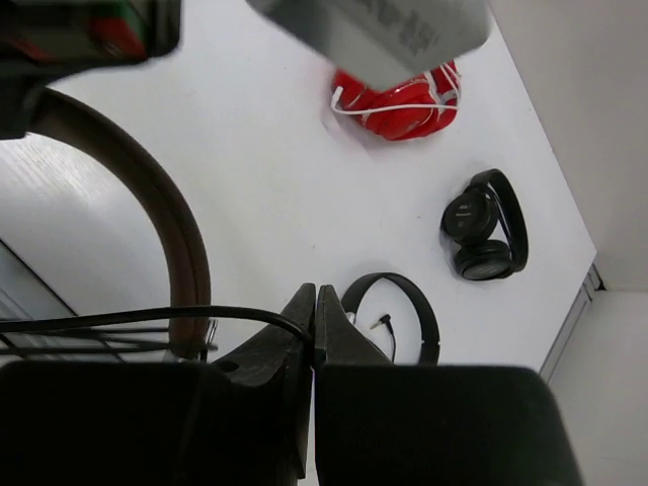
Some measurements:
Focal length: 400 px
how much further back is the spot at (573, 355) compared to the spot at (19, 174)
Roughly 45.6 centimeters

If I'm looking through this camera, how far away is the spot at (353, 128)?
Roughly 45.4 centimeters

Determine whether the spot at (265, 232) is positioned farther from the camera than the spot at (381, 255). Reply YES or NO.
NO

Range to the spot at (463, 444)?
Roughly 2.9 centimeters

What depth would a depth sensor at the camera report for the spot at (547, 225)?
Roughly 67.7 centimeters

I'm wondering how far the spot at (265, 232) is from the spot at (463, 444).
Roughly 36.6 centimeters

